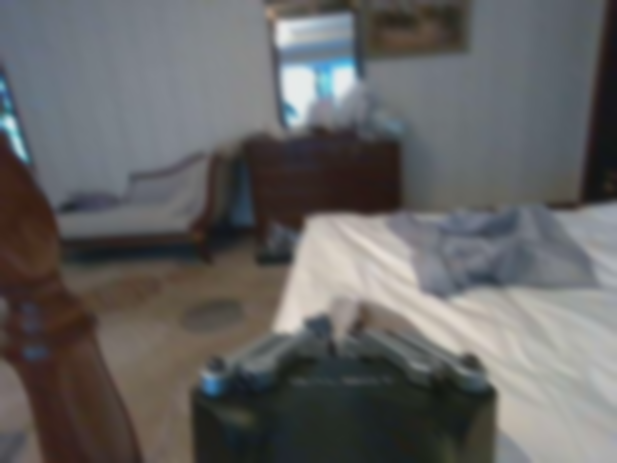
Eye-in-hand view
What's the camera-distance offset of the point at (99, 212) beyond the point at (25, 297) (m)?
approximately 2.70 meters
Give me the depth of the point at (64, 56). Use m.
approximately 3.18 meters
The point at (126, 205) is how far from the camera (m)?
approximately 3.27 meters
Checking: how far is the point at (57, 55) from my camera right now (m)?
approximately 3.18 meters
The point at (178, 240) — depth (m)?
approximately 2.82 meters
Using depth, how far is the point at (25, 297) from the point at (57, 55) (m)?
approximately 3.72 meters
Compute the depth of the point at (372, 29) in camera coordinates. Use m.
approximately 2.96 meters
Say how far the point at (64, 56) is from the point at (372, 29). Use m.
approximately 2.58 meters
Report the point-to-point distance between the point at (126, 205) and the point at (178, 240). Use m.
approximately 0.81 meters
